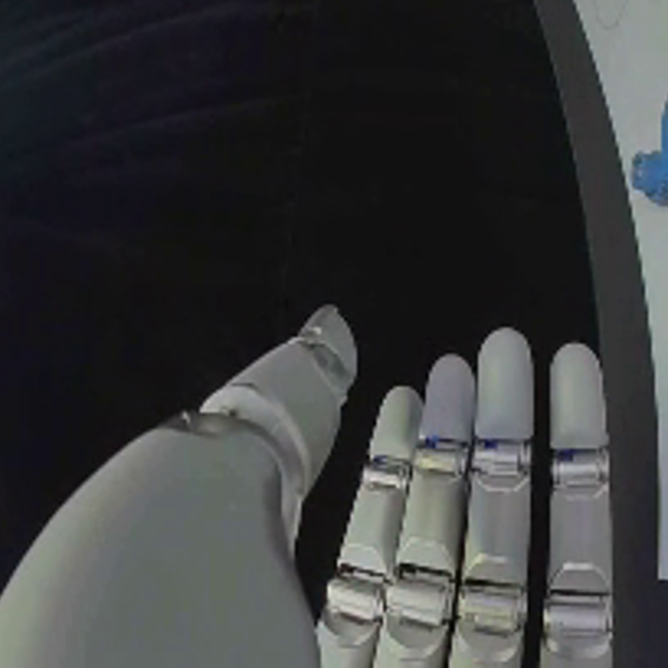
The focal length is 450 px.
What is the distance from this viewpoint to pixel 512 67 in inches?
34.75

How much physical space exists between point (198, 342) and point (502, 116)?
0.660 m

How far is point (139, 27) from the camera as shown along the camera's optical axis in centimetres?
103.0

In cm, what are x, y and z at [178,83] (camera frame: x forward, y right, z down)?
(93.6, -32.2, -46.0)

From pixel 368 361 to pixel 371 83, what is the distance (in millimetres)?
478

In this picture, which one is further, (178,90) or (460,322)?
(178,90)

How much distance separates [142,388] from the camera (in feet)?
2.327

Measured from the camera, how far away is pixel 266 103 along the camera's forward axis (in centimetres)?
88.4

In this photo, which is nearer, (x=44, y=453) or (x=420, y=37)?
(x=44, y=453)

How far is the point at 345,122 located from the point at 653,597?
31.25 inches

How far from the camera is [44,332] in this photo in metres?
0.771

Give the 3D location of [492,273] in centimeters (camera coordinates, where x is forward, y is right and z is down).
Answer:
(72.8, 25.7, -8.7)

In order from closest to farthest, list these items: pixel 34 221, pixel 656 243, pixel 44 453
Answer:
pixel 656 243, pixel 44 453, pixel 34 221

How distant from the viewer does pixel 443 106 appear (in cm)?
85.1

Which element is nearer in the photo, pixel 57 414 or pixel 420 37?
pixel 57 414

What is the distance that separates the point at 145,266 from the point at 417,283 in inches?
18.68

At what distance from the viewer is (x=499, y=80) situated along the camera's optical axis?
87.0cm

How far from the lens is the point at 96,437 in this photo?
0.690 meters

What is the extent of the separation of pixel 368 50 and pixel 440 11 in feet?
0.643

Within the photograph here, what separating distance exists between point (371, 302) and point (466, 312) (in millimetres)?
149

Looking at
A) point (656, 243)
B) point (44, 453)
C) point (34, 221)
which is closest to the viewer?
point (656, 243)

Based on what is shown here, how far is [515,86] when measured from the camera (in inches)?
34.01

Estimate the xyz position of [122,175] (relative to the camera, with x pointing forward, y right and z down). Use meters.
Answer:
(0.869, -0.420, -0.283)
